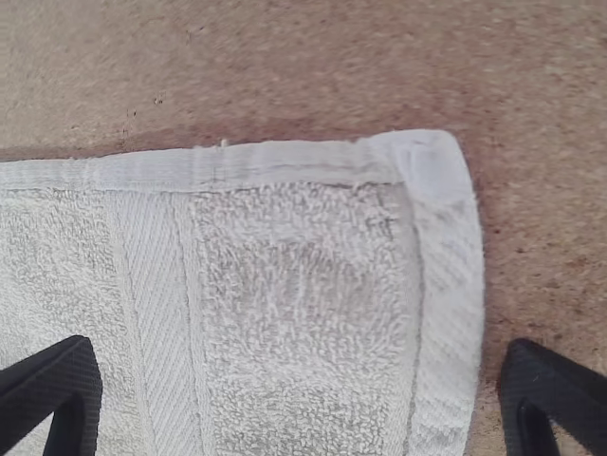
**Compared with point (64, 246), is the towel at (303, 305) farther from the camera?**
no

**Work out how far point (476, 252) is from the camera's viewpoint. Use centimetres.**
10.2 cm

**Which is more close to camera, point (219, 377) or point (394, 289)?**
point (394, 289)

